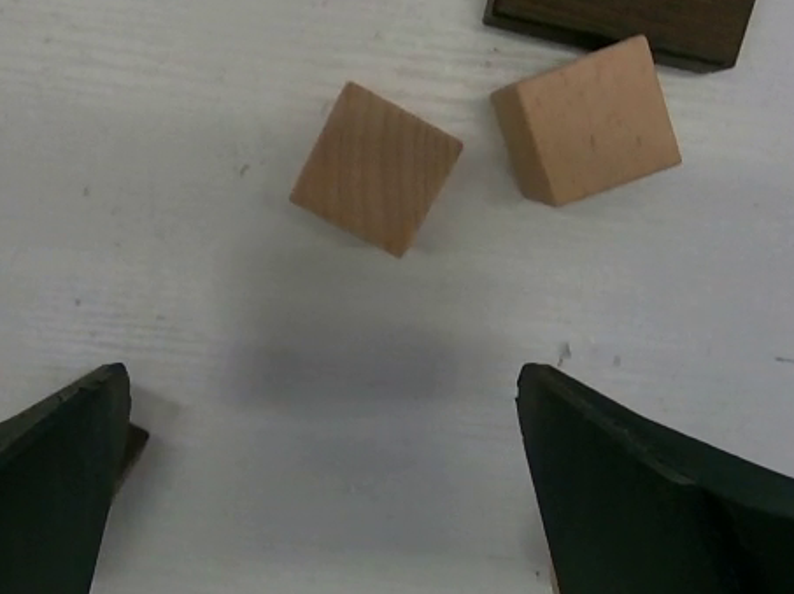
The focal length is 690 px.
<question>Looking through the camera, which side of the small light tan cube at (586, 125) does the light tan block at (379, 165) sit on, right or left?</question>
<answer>Left</answer>
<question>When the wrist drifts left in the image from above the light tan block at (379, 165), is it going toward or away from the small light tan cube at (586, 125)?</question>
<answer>Away from</answer>
